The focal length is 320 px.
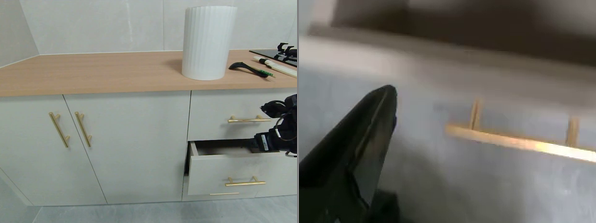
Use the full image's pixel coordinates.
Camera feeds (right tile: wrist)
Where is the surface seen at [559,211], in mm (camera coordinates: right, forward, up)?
(245, 666, -219)

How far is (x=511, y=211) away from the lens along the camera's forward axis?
0.698 metres

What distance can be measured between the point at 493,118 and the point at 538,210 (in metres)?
0.228

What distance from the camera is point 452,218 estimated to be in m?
0.738

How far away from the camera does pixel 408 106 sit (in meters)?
0.756

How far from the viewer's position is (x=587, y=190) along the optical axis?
25.56 inches

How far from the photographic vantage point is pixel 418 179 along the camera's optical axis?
751mm

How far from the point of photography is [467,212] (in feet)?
2.389

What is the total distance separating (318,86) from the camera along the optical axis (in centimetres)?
81.4

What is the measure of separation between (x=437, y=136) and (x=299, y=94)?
0.361m

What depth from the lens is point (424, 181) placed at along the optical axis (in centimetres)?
74.8

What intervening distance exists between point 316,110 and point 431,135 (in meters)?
0.296

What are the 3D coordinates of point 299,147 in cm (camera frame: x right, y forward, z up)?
(-35.3, 82.6, -8.8)
